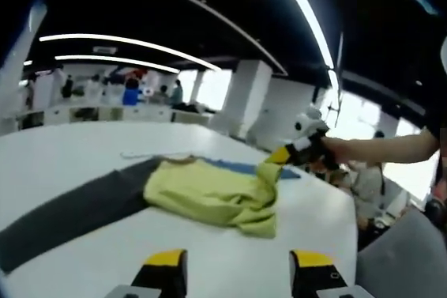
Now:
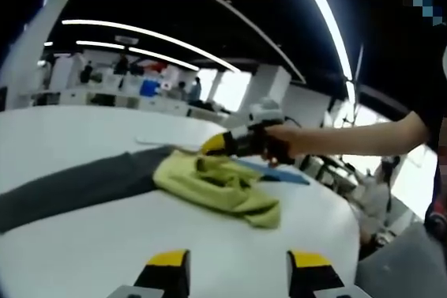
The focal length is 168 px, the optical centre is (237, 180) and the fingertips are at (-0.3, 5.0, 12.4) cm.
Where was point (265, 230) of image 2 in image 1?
[262, 238]
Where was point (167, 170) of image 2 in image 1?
[157, 184]
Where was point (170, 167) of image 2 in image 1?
[160, 181]
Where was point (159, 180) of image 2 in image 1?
[150, 196]
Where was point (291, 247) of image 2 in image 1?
[292, 248]
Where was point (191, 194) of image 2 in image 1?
[185, 208]
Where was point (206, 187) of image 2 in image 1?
[199, 199]
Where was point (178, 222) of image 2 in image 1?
[175, 239]
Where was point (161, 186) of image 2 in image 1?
[153, 202]
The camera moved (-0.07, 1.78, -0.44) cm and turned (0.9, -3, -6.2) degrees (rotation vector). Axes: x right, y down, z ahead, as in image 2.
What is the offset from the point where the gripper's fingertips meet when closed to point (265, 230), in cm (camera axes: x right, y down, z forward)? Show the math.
Match in image 1: (262, 238)
Lens distortion: too large to triangulate
Estimated depth ≈ 27.4 cm
Right of the camera ≈ 4.8 cm
Down from the camera ≈ 8.5 cm
Offset = (right, down, depth) - fingertips = (4.8, 8.5, 27.4) - (-0.3, 5.0, 12.4) = (5.1, 3.5, 15.0) cm
Between the fingers? no
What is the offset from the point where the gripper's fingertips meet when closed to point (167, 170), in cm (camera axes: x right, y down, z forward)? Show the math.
Match in image 1: (157, 184)
Lens distortion: small
With the camera's turn undone = (157, 184) rotated by (-0.9, 3, 6.2) degrees = (167, 179)
Shift in y = 179 - 170 = 9 px, too small to triangulate
Estimated depth ≈ 31.5 cm
Right of the camera ≈ -13.8 cm
Down from the camera ≈ -2.1 cm
Offset = (right, down, depth) - fingertips = (-13.8, -2.1, 31.5) - (-0.3, 5.0, 12.4) = (-13.5, -7.1, 19.1) cm
Between the fingers? no
